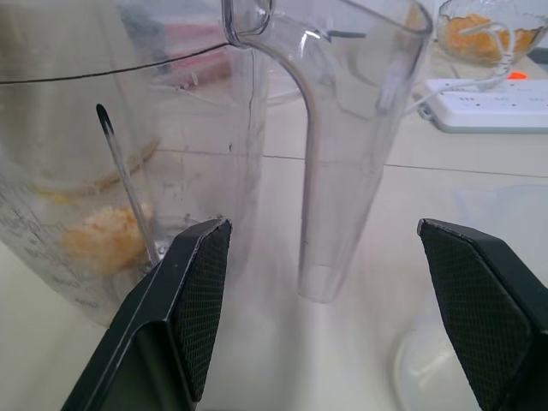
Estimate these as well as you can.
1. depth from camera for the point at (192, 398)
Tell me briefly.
Along the camera's viewing axis, the point at (192, 398) is 66 mm out.
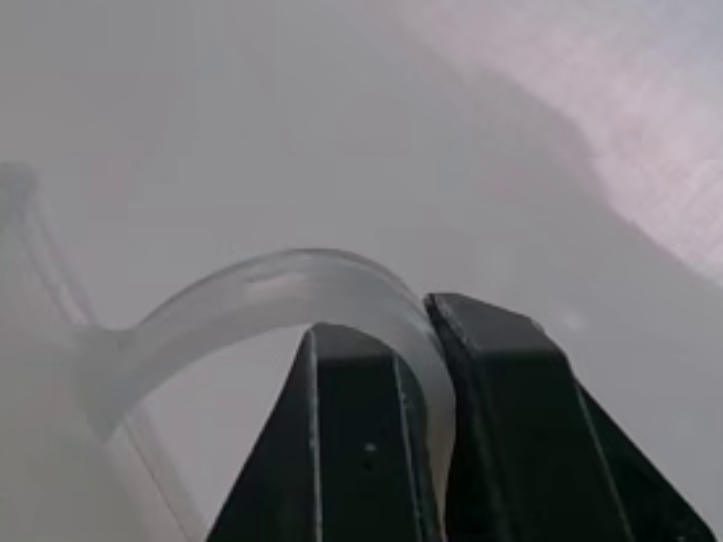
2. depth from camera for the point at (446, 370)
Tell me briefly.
Along the camera's viewing axis, the point at (446, 370) is 83 mm out.
